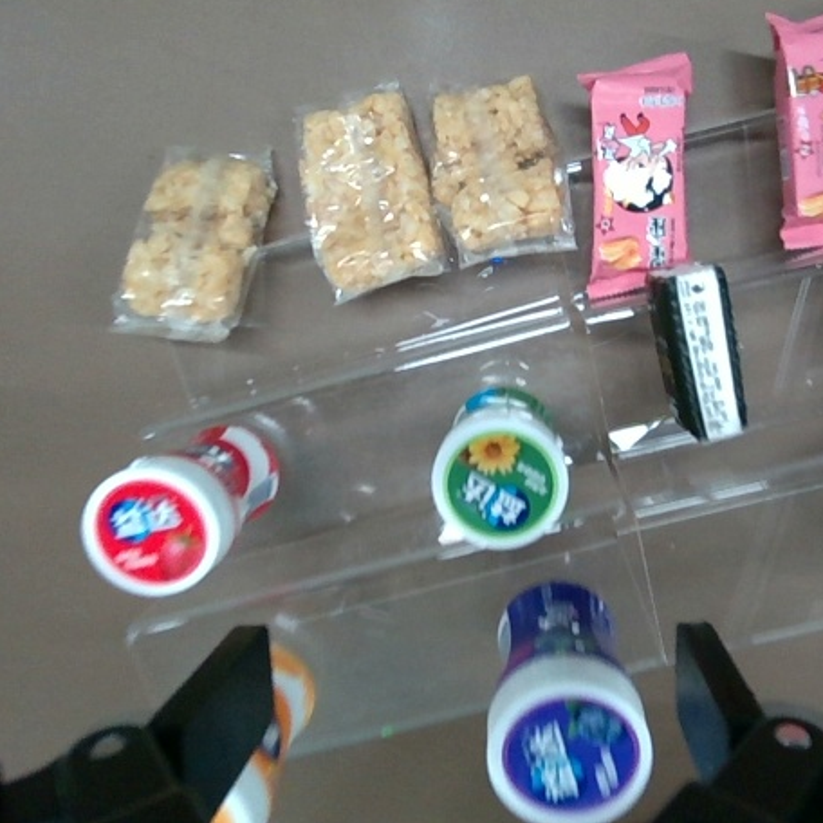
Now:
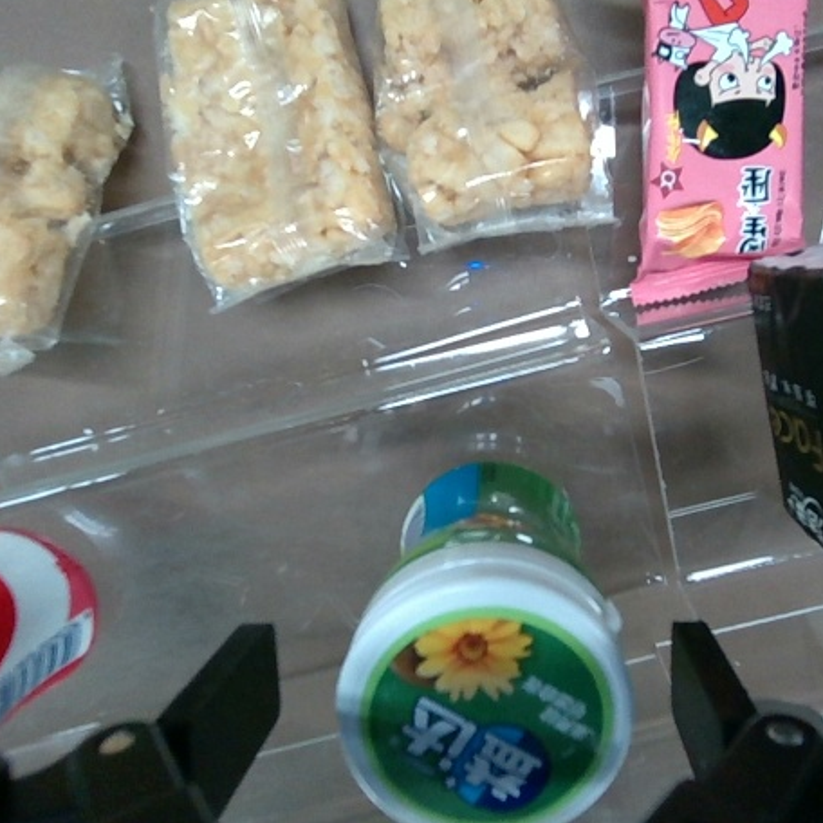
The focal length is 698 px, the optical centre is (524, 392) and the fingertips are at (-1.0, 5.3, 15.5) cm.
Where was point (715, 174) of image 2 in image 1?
[633, 221]
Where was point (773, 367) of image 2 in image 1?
[654, 330]
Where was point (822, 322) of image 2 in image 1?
[665, 304]
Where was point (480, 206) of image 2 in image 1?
[496, 240]
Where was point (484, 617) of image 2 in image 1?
[499, 434]
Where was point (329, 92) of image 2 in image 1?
[405, 173]
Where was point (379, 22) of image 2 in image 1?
[433, 127]
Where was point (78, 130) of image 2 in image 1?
[251, 195]
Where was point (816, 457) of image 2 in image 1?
[671, 375]
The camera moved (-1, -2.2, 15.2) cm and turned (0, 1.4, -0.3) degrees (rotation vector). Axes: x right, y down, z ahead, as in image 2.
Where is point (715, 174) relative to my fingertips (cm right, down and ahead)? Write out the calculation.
Same point in image 1: (633, 221)
Lens distortion: small
Without the rotation = (633, 221) rotated by (0, -1.4, 0.3) degrees = (616, 222)
Parallax in x = 616 - 715 = -99 px
Pixels from centre = 616 - 524 = 92 px
Depth = (focal length × move right - pixels from centre × move ahead) / parallax = (698 × (-1) - 92 × 15.2) / (-99) = (-698 - 1398.4) / (-99) = -2096.4 / (-99) = 21.2 cm
Right of the camera = (x - centre x) × depth / focal length = (715 - 524) × 21.2 / 698 = 5.8 cm
Down from the camera = (y - centre y) × depth / focal length = (174 - 392) × 21.2 / 698 = -6.6 cm
Offset = (right, down, depth) - fingertips = (5.8, -6.6, 21.2) - (-1.0, 5.3, 15.5) = (6.8, -11.9, 5.7) cm
If I closed now, would that point be between the fingertips? no
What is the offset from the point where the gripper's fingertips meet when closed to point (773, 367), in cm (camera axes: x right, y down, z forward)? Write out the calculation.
Same point in image 1: (654, 330)
Lens distortion: small
Without the rotation = (654, 330) rotated by (0, -1.4, 0.3) degrees = (637, 331)
Parallax in x = 637 - 773 = -136 px
Pixels from centre = 637 - 524 = 113 px
Depth = (focal length × move right - pixels from centre × move ahead) / parallax = (698 × (-1) - 113 × 15.2) / (-136) = (-698 - 1717.6) / (-136) = -2415.6 / (-136) = 17.8 cm
Right of the camera = (x - centre x) × depth / focal length = (773 - 524) × 17.8 / 698 = 6.3 cm
Down from the camera = (y - centre y) × depth / focal length = (367 - 392) × 17.8 / 698 = -0.6 cm
Offset = (right, down, depth) - fingertips = (6.3, -0.6, 17.8) - (-1.0, 5.3, 15.5) = (7.3, -5.9, 2.3) cm
If I closed now, would that point be between the fingertips? no
